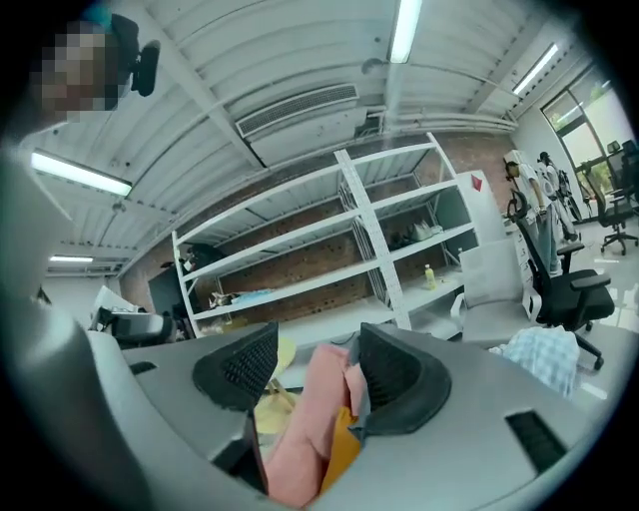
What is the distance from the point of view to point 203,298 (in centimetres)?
200.9

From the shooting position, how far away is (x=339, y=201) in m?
1.834

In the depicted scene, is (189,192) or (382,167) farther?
(189,192)

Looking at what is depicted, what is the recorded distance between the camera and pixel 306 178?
122.2 centimetres

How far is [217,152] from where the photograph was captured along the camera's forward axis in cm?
156.2

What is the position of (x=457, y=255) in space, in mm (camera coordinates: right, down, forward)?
(1603, 25, 1389)

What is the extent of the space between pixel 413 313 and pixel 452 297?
56.2cm

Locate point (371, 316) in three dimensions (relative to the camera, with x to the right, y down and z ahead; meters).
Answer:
(0.427, 0.521, 1.137)

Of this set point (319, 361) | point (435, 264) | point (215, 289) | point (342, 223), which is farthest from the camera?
point (215, 289)

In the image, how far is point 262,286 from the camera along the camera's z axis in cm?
191.8

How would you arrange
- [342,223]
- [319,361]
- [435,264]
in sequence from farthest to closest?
[435,264] → [342,223] → [319,361]

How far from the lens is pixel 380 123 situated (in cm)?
149.8

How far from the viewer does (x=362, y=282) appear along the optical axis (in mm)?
1753

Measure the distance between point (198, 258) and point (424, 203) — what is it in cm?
276.9

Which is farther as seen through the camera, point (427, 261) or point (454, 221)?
point (427, 261)

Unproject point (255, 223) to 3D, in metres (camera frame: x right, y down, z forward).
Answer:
(-0.814, -0.379, 1.811)

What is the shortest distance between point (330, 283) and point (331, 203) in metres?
1.008

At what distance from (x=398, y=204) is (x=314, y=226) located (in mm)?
935

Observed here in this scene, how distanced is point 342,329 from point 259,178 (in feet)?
7.053

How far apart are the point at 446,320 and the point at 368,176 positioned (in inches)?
68.75

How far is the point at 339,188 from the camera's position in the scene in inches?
66.16

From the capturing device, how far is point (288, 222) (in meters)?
1.917
